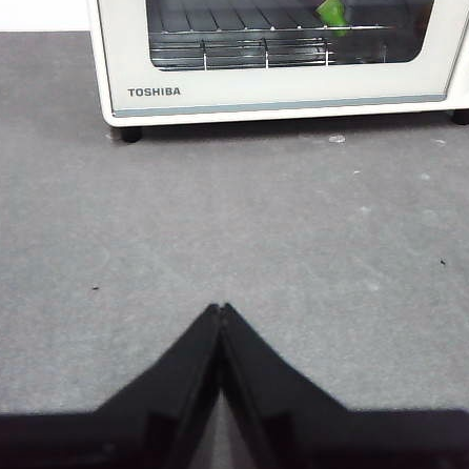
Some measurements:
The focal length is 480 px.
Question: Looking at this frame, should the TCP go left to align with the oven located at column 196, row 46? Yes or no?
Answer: Yes.

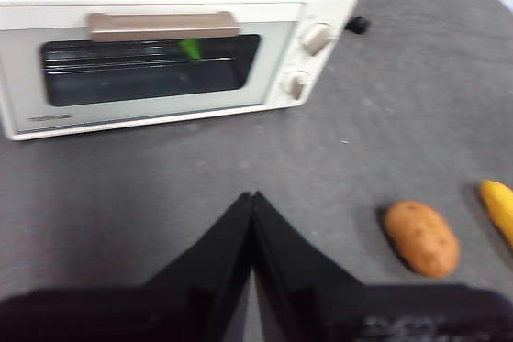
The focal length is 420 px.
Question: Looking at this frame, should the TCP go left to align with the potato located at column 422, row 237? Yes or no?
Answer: No.

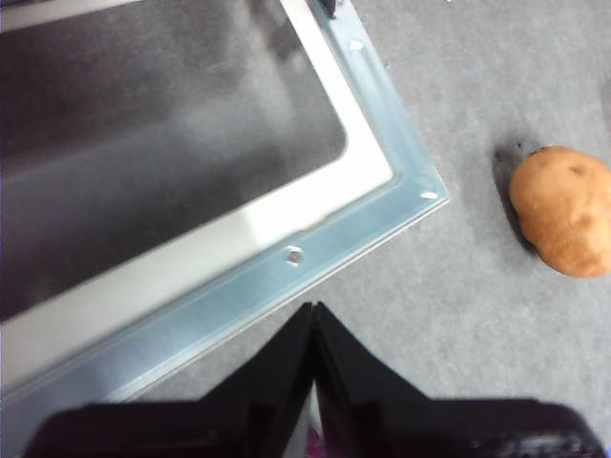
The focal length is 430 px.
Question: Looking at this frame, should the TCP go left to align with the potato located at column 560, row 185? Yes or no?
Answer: No.

